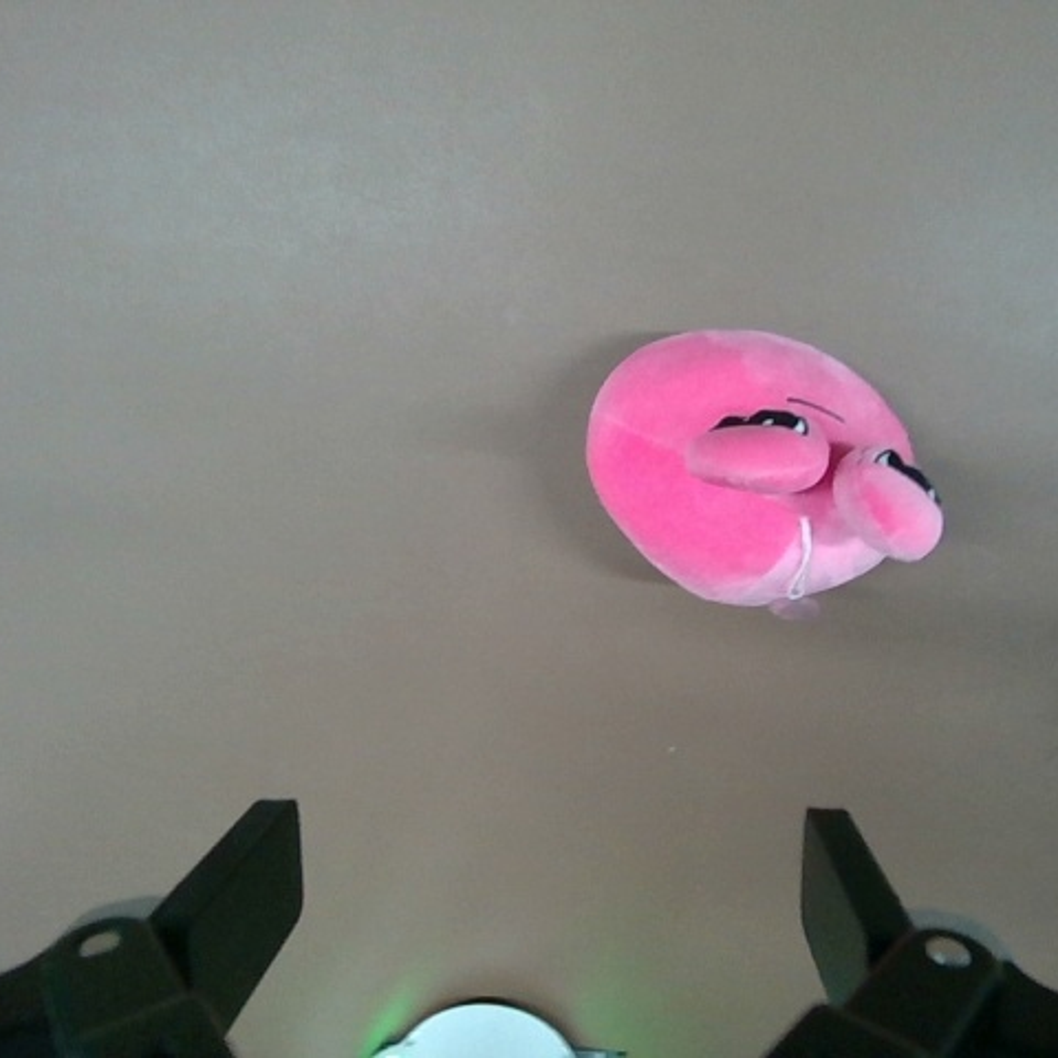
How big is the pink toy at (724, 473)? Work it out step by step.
True size ≈ 16.5 cm
Opposite edges: (613, 517), (891, 410)
Apparent size = √((891 - 613)² + (517 - 410)²) = 298 px
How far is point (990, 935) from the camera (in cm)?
63.4
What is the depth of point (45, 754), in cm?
62.6
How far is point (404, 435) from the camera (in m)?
0.558
